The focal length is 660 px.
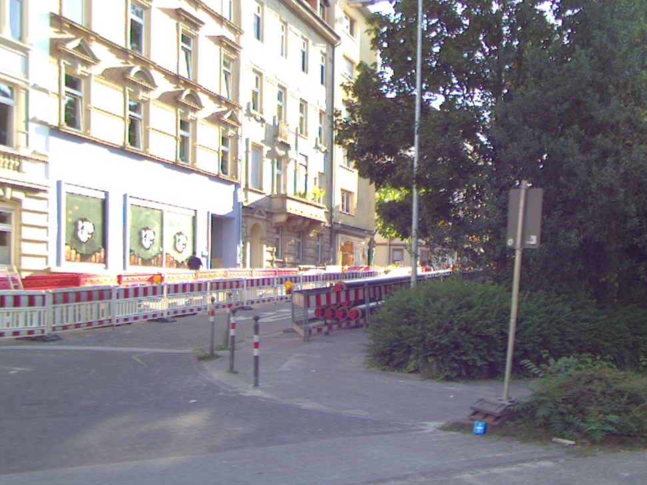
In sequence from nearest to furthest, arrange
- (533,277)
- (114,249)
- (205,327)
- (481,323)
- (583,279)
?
(481,323)
(533,277)
(583,279)
(205,327)
(114,249)

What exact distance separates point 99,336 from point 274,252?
22566 millimetres

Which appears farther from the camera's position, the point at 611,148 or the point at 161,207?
the point at 161,207

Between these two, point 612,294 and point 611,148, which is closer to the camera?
point 611,148

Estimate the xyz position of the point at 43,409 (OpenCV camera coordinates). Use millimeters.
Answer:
(-3208, 1841, 7429)

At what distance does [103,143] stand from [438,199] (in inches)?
585

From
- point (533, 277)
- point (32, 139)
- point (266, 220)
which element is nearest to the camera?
point (533, 277)

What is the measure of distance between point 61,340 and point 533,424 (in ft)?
35.4

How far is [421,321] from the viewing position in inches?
434

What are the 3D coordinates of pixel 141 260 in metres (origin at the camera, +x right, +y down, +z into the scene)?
(-7.40, 0.73, 26.73)

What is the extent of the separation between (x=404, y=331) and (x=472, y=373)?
1383mm

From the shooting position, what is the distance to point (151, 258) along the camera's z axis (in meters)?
27.1

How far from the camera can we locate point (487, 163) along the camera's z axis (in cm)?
1420

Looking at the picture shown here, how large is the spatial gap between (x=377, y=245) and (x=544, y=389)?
222ft

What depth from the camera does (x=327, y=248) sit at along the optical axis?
43020 millimetres

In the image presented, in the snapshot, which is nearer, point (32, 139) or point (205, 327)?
point (205, 327)

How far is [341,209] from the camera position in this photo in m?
45.3

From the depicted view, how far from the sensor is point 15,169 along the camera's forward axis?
69.9 feet

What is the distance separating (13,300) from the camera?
13.9 meters

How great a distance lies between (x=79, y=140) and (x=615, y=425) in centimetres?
2131

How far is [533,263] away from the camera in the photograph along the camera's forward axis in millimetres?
12266

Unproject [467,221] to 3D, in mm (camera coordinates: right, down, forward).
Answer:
(2986, -399, 13700)

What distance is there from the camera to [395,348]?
1132cm
